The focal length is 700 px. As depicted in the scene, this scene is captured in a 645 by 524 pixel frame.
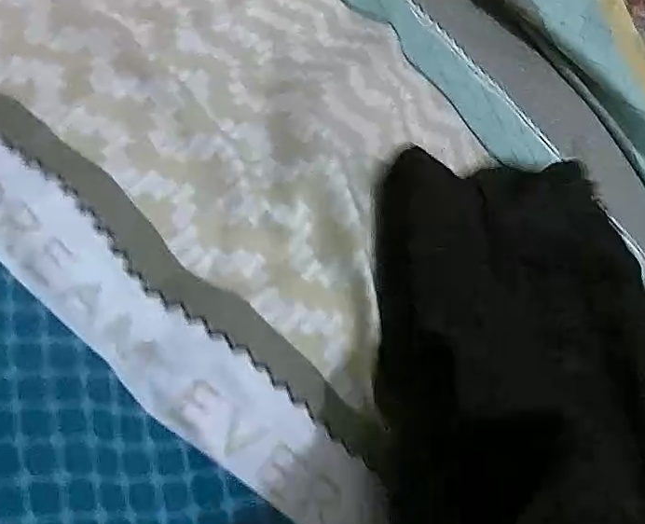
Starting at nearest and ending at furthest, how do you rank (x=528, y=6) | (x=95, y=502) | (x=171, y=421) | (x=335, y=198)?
(x=95, y=502) → (x=171, y=421) → (x=335, y=198) → (x=528, y=6)

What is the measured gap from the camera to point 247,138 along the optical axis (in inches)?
11.85

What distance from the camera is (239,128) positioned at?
302 millimetres

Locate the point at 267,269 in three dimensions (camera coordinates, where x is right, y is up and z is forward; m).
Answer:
(-0.021, -0.003, 0.264)

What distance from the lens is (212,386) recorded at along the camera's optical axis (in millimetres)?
222

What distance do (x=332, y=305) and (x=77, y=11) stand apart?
17.7 cm

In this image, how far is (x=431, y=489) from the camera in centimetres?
23.0

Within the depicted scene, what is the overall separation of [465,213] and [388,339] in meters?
0.08

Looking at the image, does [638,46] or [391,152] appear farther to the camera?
[638,46]

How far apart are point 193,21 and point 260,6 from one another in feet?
0.19

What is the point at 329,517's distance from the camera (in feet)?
0.71

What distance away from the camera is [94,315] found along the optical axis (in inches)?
8.39

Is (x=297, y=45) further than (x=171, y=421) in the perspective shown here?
Yes

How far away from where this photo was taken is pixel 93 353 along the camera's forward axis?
0.20 meters

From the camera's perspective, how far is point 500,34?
0.57m

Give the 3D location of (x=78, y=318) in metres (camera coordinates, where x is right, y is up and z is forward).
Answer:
(-0.077, -0.015, 0.209)

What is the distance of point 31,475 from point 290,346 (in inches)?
4.21

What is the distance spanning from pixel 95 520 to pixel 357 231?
0.17 m

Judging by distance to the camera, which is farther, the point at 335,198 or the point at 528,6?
the point at 528,6

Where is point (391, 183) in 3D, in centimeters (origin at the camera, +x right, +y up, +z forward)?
(3.3, 3.8, 33.3)

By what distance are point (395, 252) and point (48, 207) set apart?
5.81 inches

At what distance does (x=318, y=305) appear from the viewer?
0.27 meters

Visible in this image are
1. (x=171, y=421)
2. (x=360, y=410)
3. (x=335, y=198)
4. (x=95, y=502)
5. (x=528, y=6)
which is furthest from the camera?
(x=528, y=6)
